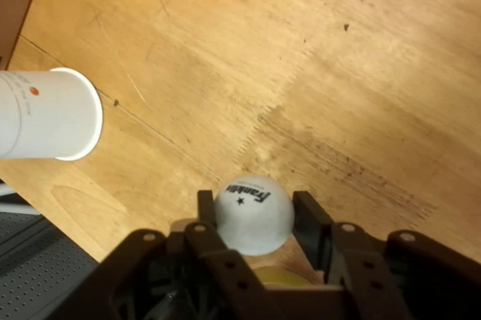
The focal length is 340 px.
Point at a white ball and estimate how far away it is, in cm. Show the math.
Position in the image: (255, 212)
Opposite edges: (252, 175), (258, 255)
Apparent size = √((258 − 252)² + (255 − 175)²) = 80 px
Real size ≈ 3.8 cm
Distance from the camera = focal length × real size / apparent size = 340 × 3.8 / 80 = 16.1 cm
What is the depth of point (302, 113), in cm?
25.1
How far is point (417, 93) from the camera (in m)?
0.224
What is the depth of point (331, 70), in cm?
24.0
